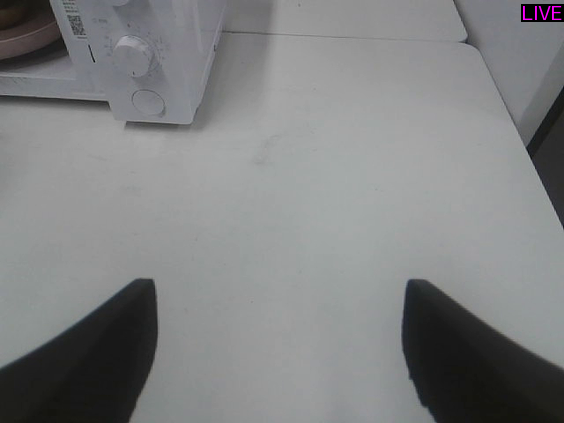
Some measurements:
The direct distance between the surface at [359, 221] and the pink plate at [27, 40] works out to 42.9 cm.
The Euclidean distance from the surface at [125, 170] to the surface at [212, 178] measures 9.7 cm.
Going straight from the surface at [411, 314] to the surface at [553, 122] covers 53.7 cm.
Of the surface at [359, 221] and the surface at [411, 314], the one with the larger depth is the surface at [359, 221].
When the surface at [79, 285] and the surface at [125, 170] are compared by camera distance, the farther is the surface at [125, 170].
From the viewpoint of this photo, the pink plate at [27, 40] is 51.0 cm away.
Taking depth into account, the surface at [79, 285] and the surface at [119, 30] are 24.6 cm apart.
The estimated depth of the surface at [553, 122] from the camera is 54.5 cm.
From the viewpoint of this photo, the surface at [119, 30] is 43.5 cm away.
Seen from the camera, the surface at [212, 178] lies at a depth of 48.6 cm.
